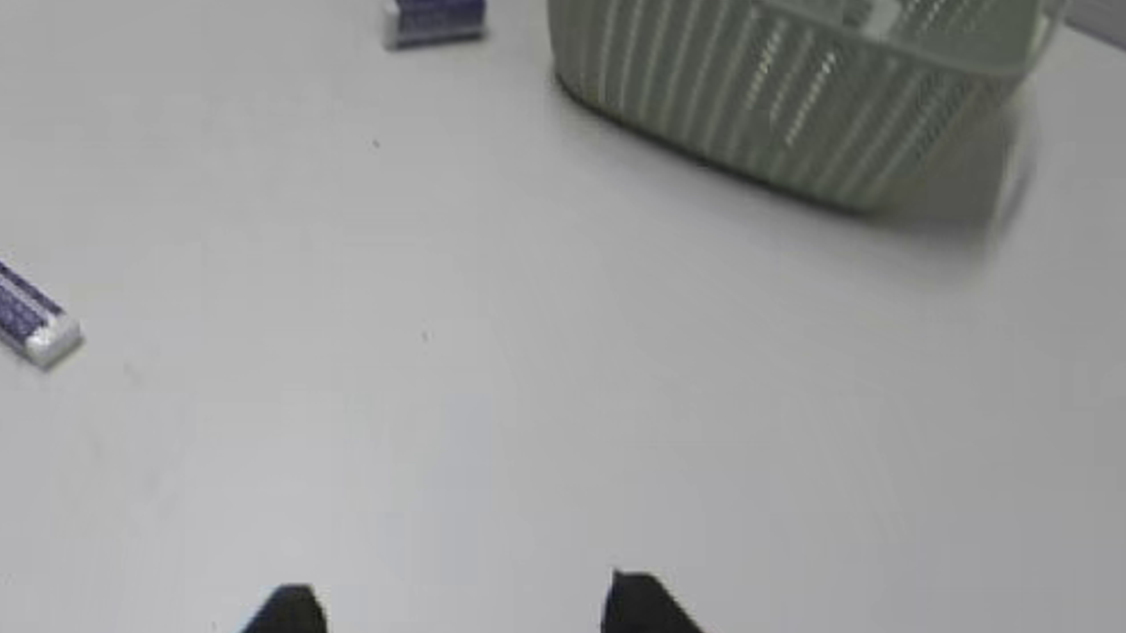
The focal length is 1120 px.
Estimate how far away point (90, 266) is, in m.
0.433
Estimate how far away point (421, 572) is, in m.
0.382
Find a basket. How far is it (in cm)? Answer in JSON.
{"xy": [773, 53], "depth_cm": 44.3}
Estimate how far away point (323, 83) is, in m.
0.504
